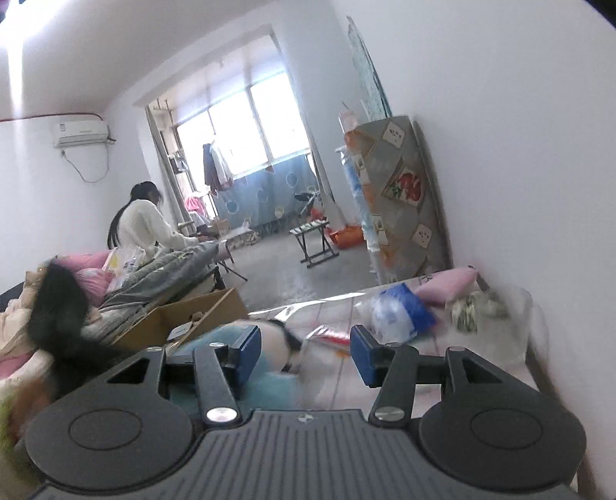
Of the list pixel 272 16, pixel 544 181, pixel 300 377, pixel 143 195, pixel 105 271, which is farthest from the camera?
pixel 272 16

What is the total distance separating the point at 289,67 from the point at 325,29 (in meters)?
0.524

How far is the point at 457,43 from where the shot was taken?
0.810ft

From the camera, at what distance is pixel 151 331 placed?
64.3 centimetres

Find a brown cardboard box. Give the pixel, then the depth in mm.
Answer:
(181, 319), 673 mm

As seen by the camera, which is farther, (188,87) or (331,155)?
(188,87)

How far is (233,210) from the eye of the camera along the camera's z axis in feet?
13.828

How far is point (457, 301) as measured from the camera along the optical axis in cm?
38.5

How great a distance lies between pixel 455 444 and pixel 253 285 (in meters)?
2.335

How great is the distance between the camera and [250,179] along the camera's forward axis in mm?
4024

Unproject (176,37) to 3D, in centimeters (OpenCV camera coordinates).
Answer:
(-131.1, -227.5, 203.2)

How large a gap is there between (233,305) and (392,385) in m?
0.537

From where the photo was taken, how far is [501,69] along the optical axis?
0.186m

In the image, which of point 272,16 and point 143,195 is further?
point 272,16

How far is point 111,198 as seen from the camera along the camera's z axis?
2.862 m

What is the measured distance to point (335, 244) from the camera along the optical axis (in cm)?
254.8

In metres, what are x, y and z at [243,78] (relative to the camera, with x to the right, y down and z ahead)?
(-0.869, -2.561, 3.366)

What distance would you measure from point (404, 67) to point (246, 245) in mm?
3556
